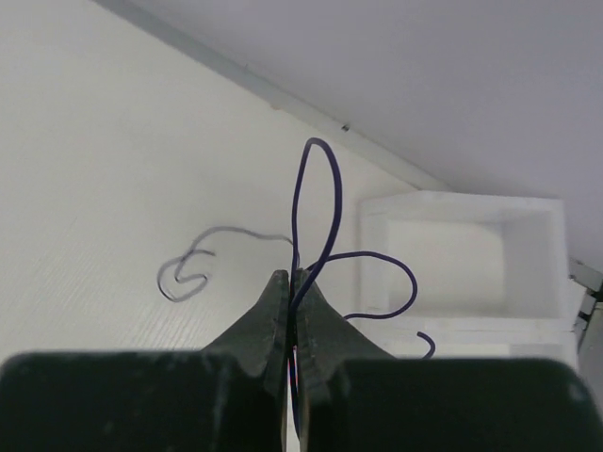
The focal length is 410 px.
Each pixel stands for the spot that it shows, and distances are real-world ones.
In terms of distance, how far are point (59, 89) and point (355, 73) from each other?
304 millimetres

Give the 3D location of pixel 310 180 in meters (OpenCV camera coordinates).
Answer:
(0.009, -0.049, 0.438)

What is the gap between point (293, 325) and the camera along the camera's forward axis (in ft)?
0.31

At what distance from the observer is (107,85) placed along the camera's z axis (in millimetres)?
426

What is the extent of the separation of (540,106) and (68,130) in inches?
16.96

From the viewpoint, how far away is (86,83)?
42.3cm

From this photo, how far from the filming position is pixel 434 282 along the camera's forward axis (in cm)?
43.3

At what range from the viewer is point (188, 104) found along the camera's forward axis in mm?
435

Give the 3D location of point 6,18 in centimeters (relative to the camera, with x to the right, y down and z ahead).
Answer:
(-31.2, -22.0, 42.4)

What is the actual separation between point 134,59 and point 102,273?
9.06 inches

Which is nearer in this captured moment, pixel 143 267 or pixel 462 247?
pixel 143 267

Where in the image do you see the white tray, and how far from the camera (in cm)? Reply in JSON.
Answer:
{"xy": [462, 196], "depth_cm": 37.2}

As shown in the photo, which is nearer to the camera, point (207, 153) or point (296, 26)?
point (296, 26)

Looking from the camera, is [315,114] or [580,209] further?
[315,114]

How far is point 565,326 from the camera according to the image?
0.37 m

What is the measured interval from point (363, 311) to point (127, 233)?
9.80 inches

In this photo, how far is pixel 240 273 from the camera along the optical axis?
40.9 cm

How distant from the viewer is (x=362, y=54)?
13.65 inches
